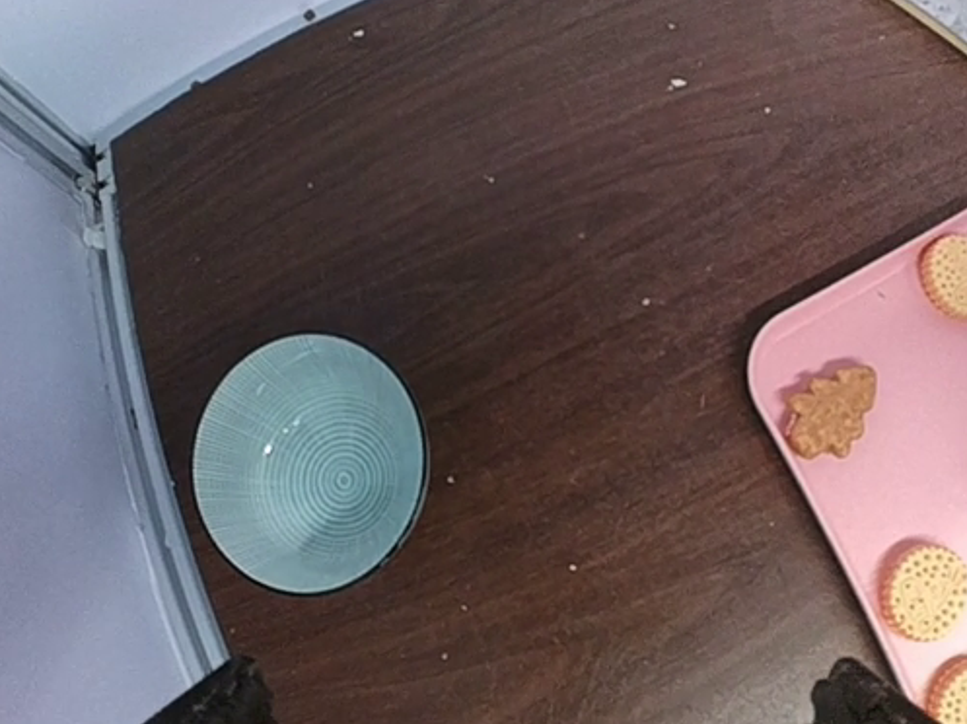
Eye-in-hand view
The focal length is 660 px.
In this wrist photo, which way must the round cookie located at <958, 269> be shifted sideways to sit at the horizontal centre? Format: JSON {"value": "left"}
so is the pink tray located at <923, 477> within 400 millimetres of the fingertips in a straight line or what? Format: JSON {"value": true}
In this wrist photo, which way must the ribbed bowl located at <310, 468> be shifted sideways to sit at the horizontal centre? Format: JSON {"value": "right"}
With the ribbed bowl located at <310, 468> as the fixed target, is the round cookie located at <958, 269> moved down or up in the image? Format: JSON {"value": "down"}
